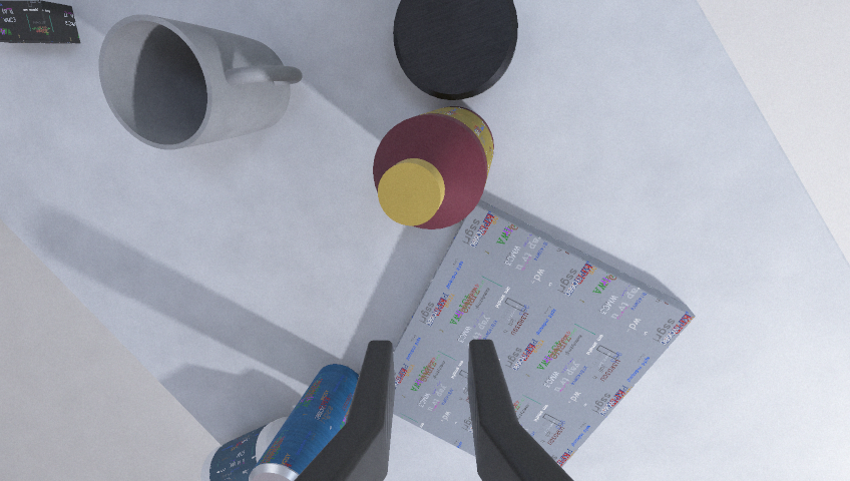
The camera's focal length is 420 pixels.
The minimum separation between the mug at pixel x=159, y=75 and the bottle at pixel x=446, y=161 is 8.5 centimeters.
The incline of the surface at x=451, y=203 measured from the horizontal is 58°.
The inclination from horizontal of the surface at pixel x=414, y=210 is 0°.
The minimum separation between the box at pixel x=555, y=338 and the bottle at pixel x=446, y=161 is 1.1 centimeters.
